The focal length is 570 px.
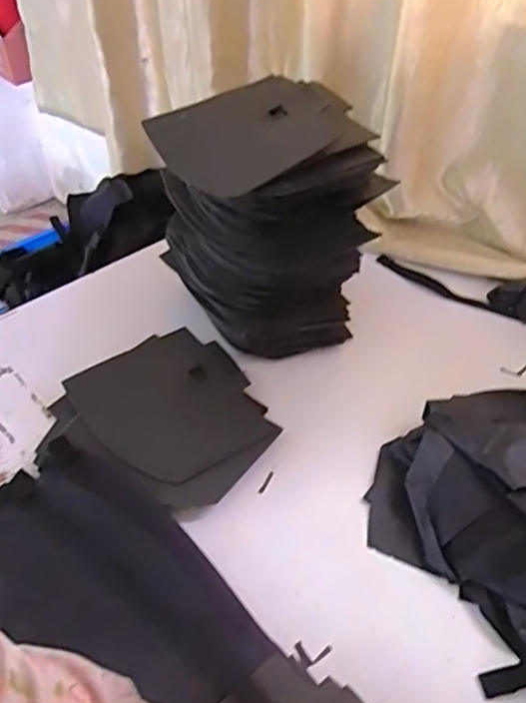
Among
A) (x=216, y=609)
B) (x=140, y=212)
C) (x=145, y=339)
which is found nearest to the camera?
(x=216, y=609)

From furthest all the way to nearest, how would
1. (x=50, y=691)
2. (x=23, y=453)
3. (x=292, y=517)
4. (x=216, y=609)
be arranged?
1. (x=23, y=453)
2. (x=292, y=517)
3. (x=216, y=609)
4. (x=50, y=691)

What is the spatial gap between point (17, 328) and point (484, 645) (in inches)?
28.13

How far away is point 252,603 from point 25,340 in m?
0.495

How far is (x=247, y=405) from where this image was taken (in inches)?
28.73

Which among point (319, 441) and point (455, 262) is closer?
point (319, 441)

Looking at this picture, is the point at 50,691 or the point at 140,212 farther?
the point at 140,212

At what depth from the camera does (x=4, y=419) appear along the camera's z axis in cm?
73.7

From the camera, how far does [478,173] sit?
931 mm

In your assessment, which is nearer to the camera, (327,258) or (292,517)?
(292,517)

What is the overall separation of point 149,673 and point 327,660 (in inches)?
6.32

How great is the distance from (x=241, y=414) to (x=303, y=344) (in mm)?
142

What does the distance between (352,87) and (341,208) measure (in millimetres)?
427

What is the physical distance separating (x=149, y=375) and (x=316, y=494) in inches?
10.62

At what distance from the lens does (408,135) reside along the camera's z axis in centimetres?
91.3

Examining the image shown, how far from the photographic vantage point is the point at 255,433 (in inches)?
27.25

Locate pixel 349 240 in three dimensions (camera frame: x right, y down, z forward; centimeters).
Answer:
(10.6, -13.6, 69.5)

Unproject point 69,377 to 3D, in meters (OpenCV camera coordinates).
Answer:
(-0.248, 0.033, 0.749)

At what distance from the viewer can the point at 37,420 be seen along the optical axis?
73.1cm

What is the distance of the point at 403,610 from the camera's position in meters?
0.565

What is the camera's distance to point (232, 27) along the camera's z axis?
114.8cm

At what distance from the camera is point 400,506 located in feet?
2.097

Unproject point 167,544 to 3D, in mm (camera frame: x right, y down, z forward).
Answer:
(-99, 200, 604)
